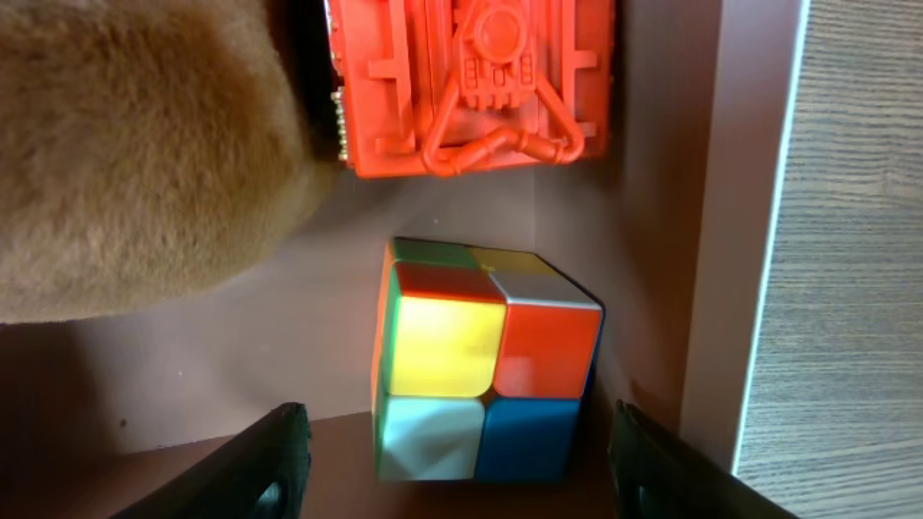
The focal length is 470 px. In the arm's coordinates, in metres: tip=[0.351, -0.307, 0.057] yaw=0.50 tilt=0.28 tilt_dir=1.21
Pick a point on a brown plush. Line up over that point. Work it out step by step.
Brown plush: pixel (142, 193)
Where the gripper would land: (445, 389)
Offset right in the picture: about -0.050 m
Offset up in the picture: about 0.048 m
Picture right, in the arm's axes = (cos(yaw), sin(yaw)) = (cos(0.50), sin(0.50)) = (0.878, 0.479)
Picture up, in the arm's axes = (-sin(yaw), cos(yaw)) = (-0.479, 0.878)
Move = offset right * picture right + offset up * picture up = -0.050 * (0.878, 0.479) + 0.048 * (-0.479, 0.878) = (-0.067, 0.018) m
New position = tip + move = (0.351, -0.307) + (-0.067, 0.018) = (0.284, -0.289) m
Distance to move = sqrt((-0.067)^2 + 0.018^2) = 0.069 m
Lined up before the move (within 0.02 m)? 0.069 >= 0.02, so no
